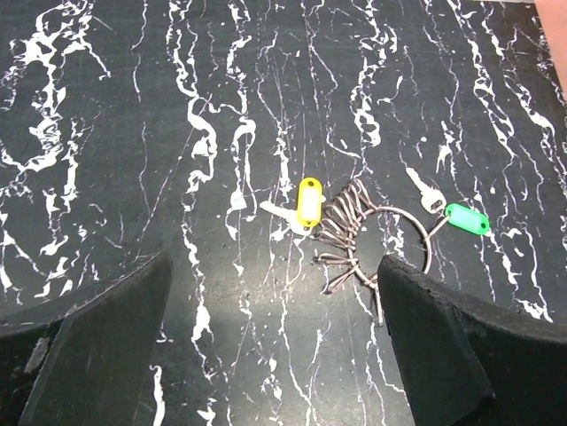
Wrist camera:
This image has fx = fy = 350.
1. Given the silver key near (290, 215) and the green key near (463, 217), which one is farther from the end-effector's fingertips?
The green key.
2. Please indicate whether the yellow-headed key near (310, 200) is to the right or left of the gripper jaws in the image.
Right.
